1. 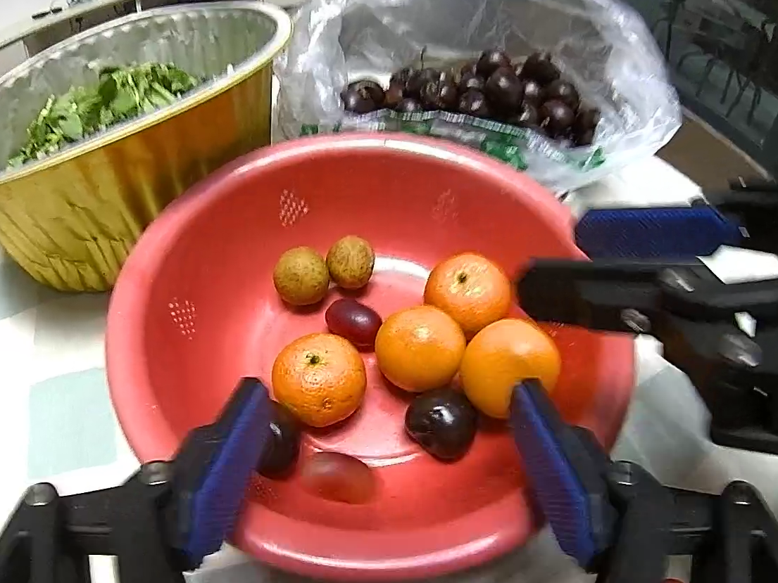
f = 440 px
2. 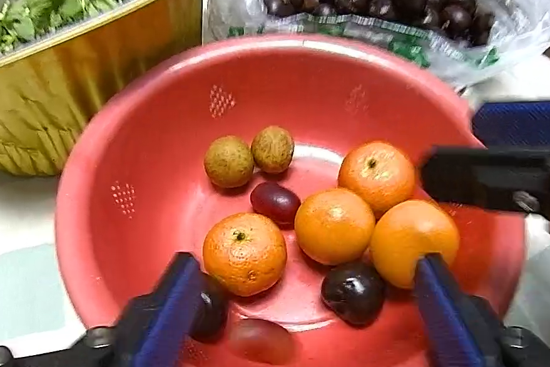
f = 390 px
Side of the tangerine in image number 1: right.
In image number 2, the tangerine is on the right.
